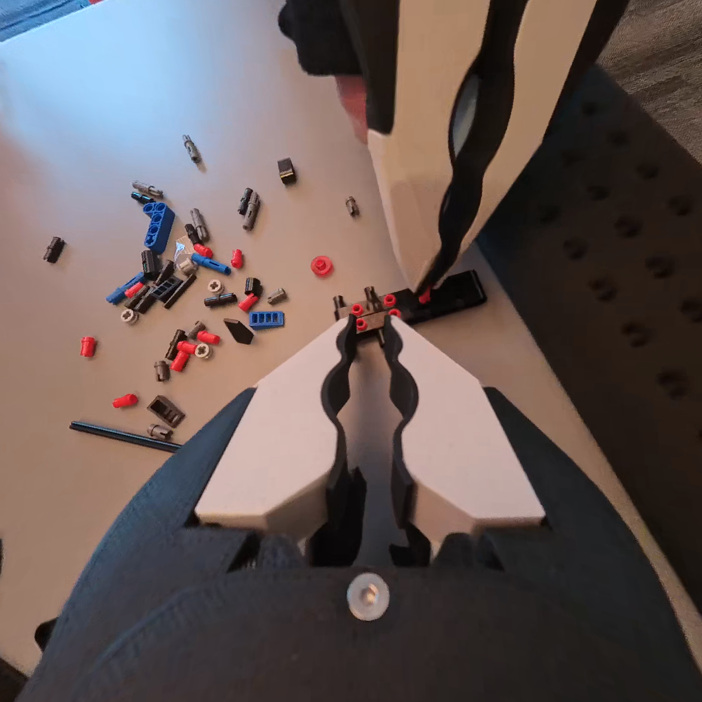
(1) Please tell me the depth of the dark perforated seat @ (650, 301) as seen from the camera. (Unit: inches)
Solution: 5.0 inches
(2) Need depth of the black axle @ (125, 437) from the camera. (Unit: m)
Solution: 0.169 meters
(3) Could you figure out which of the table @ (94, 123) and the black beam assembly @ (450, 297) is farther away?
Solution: The table
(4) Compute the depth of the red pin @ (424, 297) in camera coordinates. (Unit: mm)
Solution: 159 millimeters
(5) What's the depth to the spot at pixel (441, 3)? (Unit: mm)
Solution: 83 millimeters
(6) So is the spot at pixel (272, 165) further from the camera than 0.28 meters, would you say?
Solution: No
